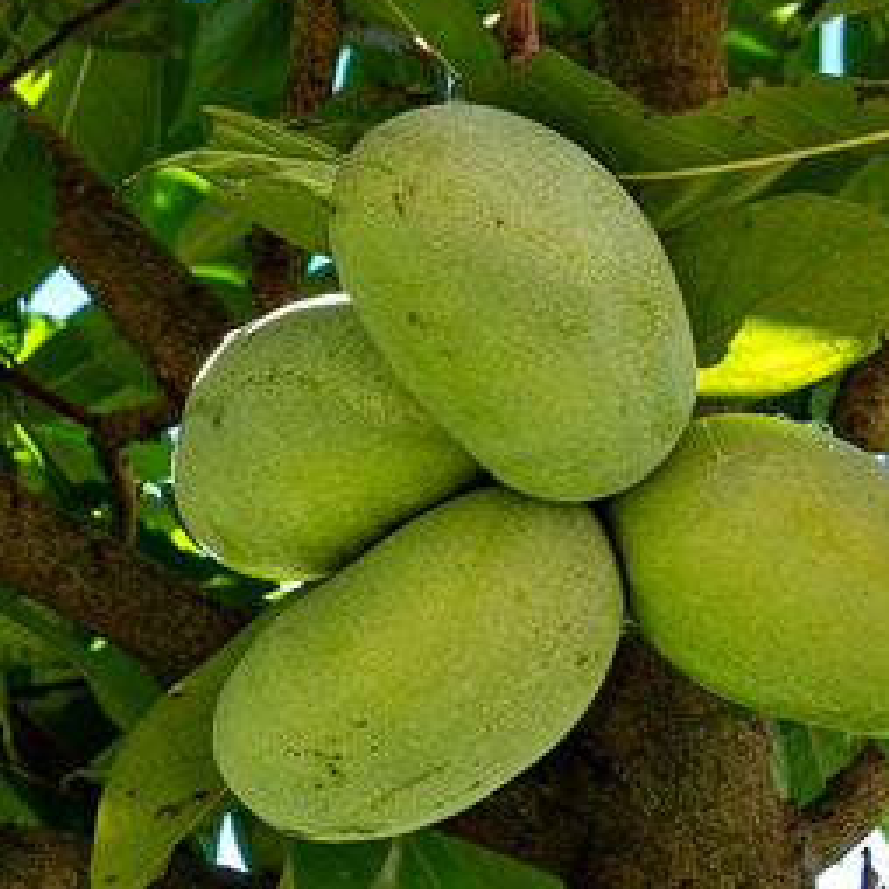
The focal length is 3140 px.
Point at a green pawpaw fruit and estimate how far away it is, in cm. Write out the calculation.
Position in the image: (425, 670)
Opposite edges: (236, 792), (607, 544)
Apparent span = √((607 - 236)² + (792 - 544)²) = 446 px
True span ≈ 10.5 cm
Depth = focal length × true span / apparent span = 3140 × 10.5 / 446 = 73.9 cm
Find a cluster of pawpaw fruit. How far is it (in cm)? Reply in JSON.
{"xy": [530, 502], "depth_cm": 74.4}
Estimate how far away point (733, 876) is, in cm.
92.0
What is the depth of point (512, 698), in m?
0.737
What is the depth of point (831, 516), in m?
0.740
